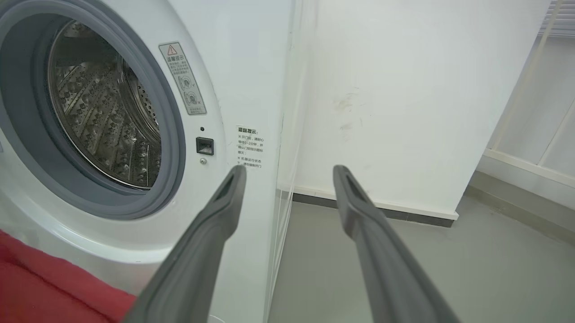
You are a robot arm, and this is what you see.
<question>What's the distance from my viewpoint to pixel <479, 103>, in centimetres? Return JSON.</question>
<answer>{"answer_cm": 73.0}</answer>
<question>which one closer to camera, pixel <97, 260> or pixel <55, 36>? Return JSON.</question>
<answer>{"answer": "pixel <55, 36>"}</answer>
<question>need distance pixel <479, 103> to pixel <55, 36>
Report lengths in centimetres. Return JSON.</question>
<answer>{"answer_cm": 109.2}</answer>
